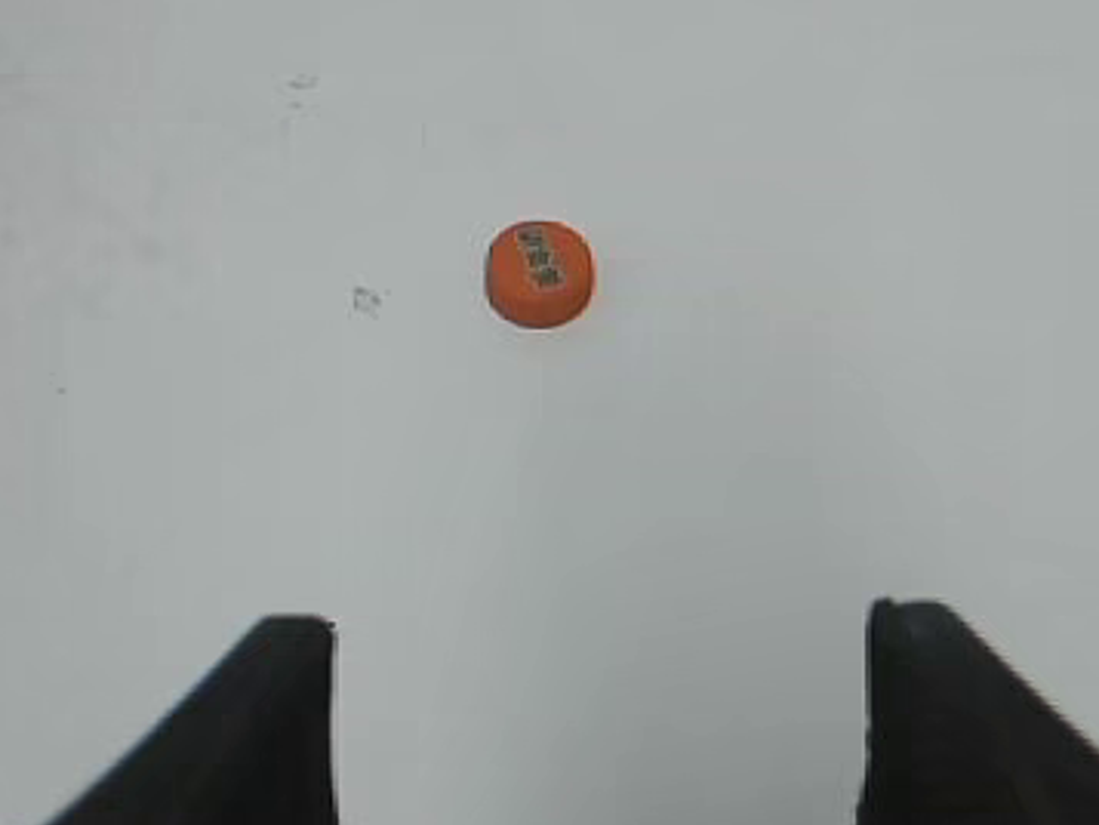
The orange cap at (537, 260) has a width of three centimetres.
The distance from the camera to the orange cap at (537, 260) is forty centimetres.
